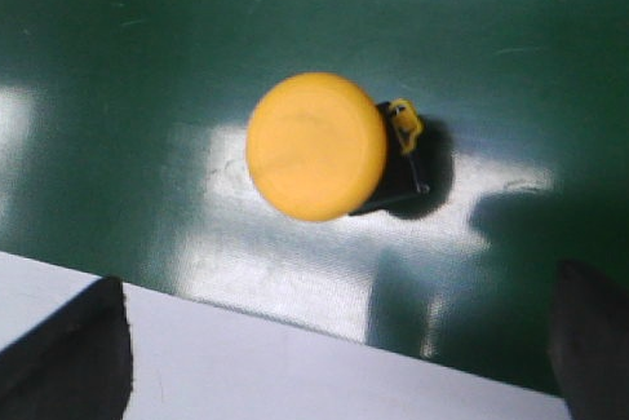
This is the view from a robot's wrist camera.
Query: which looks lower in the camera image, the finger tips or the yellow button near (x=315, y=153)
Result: The finger tips.
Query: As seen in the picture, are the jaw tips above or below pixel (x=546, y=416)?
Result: Above.
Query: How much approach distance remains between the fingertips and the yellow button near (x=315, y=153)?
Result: About 5 cm.
